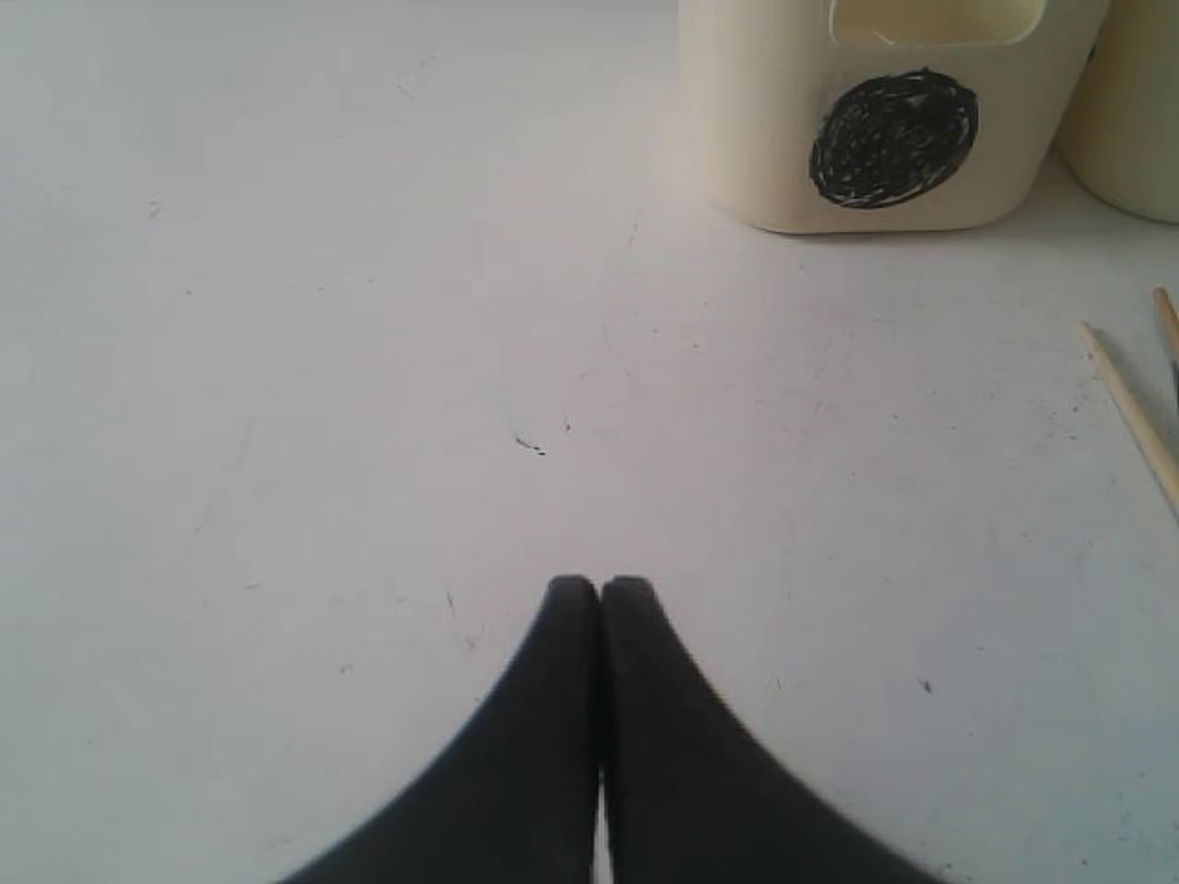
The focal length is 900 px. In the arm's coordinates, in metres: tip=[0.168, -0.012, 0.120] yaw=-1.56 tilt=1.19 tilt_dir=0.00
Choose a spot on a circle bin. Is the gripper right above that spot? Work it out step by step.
Circle bin: pixel (887, 111)
Going straight down, the gripper lands: below the picture
Gap right in the picture ≈ 0.120 m
Gap up in the picture ≈ 0.286 m
Picture right, in the arm's axes = (cos(yaw), sin(yaw)) = (cos(-1.56), sin(-1.56)) = (0.011, -1.000)
Picture up, in the arm's axes = (-sin(yaw), cos(yaw)) = (1.000, 0.011)
Move = gap right × picture right + gap up × picture up = 0.120 × (0.011, -1.000) + 0.286 × (1.000, 0.011) = (0.287, -0.117) m
Target = tip + move = (0.168, -0.012) + (0.287, -0.117) = (0.455, -0.129) m
Distance to move = √(0.287² + (-0.117)²) = 0.310 m
Lined up (within 0.02 m)? 0.310 ≥ 0.02, so no
